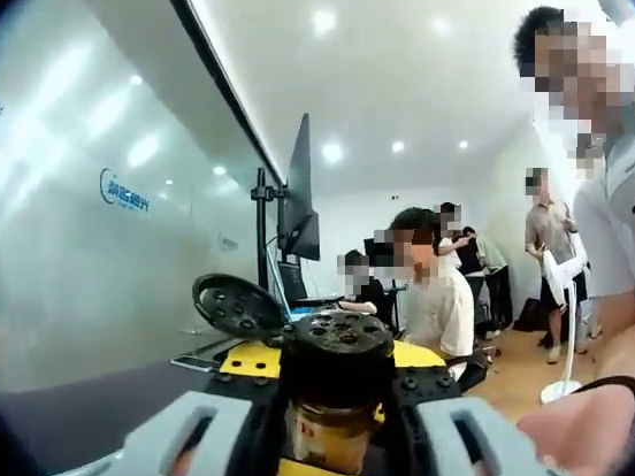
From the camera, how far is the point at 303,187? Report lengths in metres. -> About 0.710m
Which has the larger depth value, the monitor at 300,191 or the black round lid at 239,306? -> The monitor
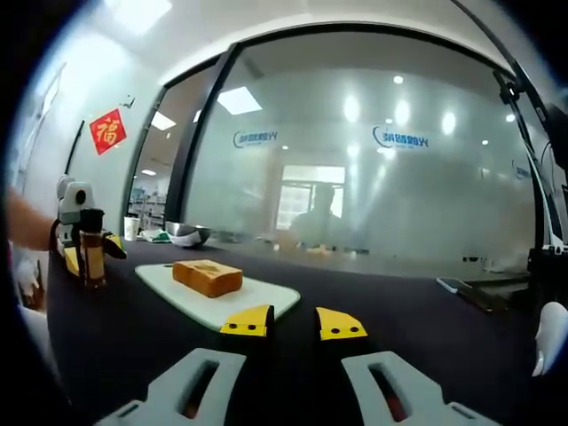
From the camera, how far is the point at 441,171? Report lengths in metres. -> About 0.570m
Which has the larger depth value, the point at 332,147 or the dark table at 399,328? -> The point at 332,147
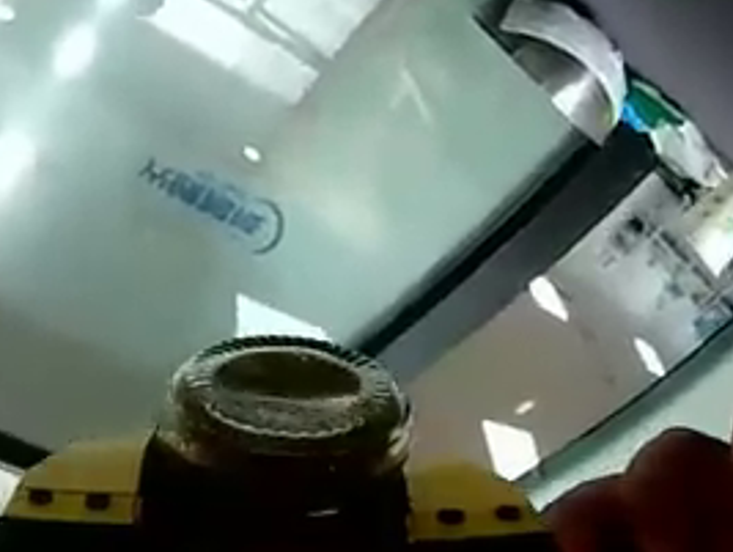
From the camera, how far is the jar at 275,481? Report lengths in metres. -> About 0.083m
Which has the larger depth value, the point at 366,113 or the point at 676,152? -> The point at 366,113
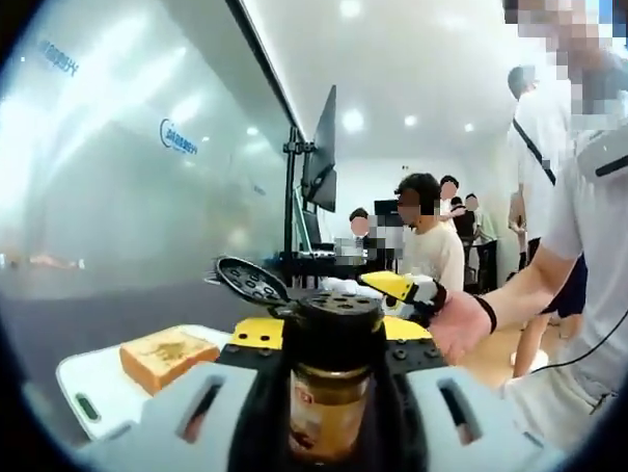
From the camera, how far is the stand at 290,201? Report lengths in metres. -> About 1.002m
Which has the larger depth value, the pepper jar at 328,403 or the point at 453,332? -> The point at 453,332
